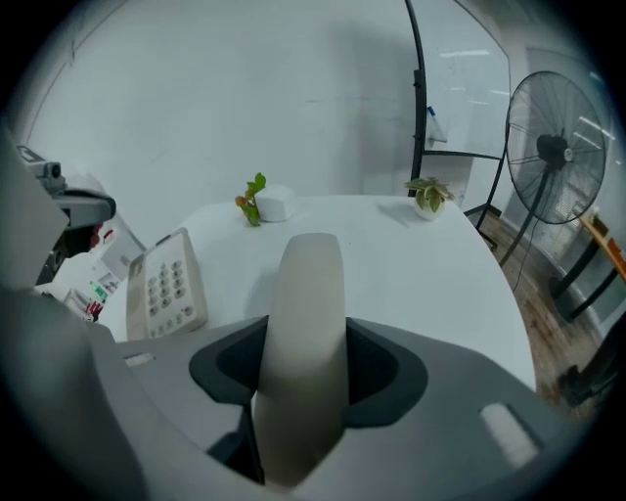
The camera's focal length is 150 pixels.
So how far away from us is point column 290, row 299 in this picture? approx. 4.0 inches
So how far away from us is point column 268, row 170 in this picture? approx. 26.0 inches
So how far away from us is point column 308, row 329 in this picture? approx. 3.4 inches
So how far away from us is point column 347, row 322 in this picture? approx. 3.6 inches
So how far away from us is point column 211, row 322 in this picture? approx. 6.6 inches
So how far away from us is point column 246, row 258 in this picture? approx. 10.0 inches
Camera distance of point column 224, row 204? approx. 20.2 inches
